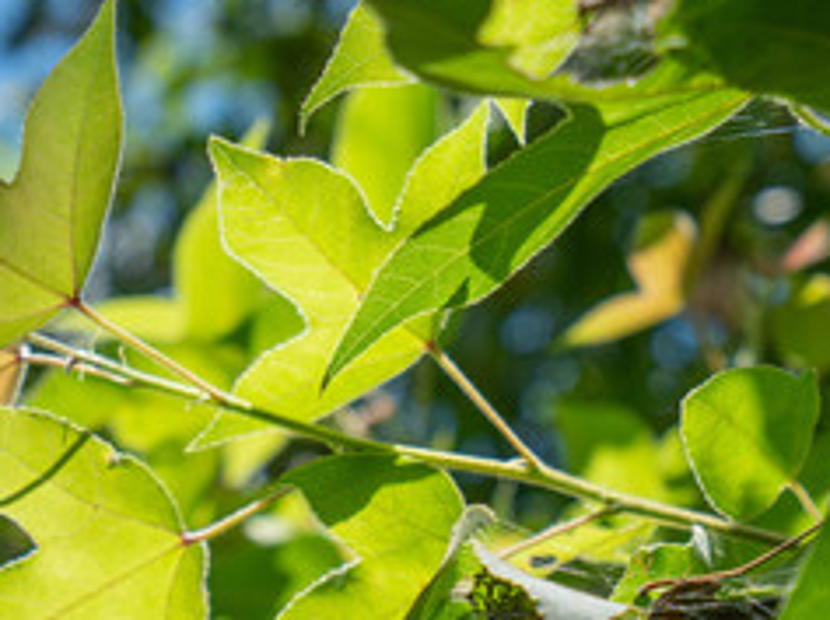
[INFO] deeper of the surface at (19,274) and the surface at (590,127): The surface at (19,274)
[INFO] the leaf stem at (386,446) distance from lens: 0.476 meters
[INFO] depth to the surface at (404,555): 0.462 meters
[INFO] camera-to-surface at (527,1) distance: 0.423 meters
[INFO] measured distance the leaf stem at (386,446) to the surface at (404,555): 0.027 meters
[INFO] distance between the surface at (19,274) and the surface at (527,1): 0.140 meters
